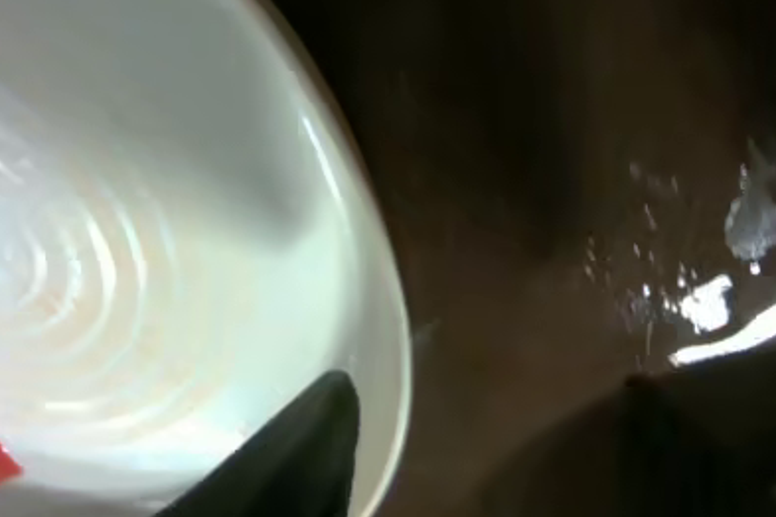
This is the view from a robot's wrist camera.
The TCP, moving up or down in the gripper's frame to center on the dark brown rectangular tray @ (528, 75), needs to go 43 millimetres up.
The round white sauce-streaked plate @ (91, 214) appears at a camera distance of 115 millimetres.
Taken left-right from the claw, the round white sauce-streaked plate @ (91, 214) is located 71 millimetres to the left.
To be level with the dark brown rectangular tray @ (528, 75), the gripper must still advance 27 millimetres.
